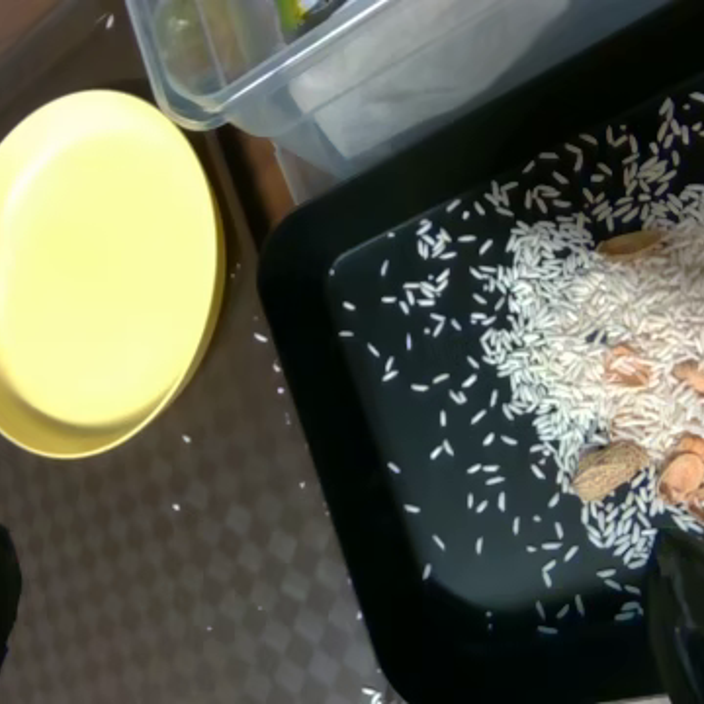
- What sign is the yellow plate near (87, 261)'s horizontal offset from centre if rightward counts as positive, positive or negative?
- Negative.
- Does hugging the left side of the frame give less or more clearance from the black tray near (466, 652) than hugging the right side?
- More.
